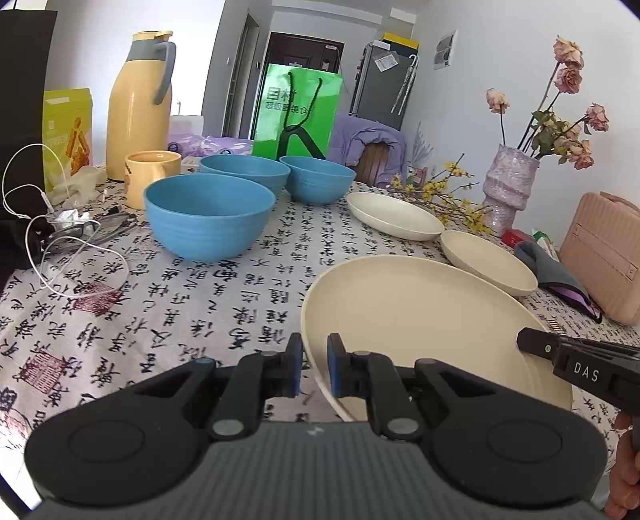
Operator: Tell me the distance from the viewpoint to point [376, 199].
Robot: 598mm.
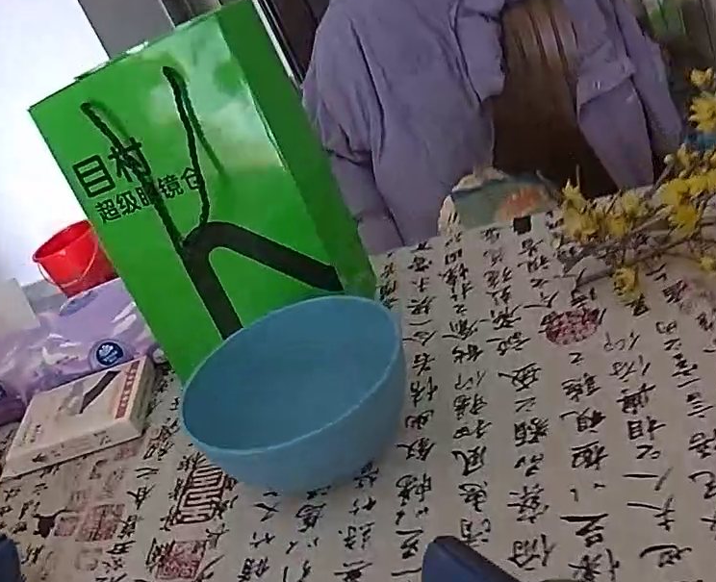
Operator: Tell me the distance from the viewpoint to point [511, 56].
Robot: 1025mm.
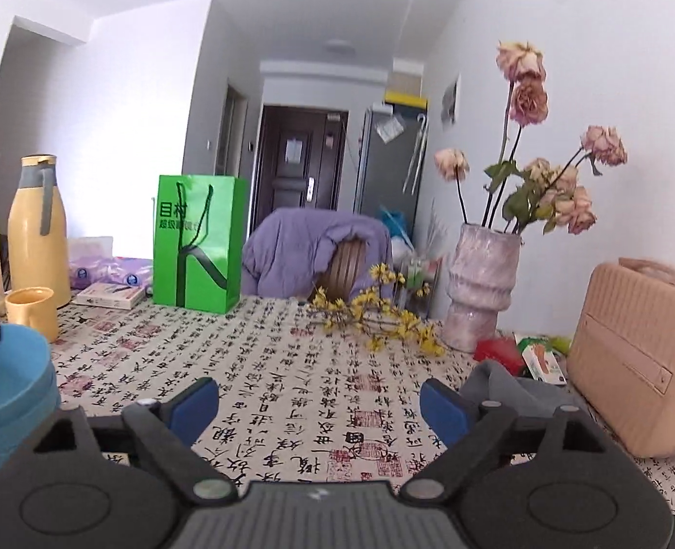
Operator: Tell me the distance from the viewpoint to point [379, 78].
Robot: 4105mm.
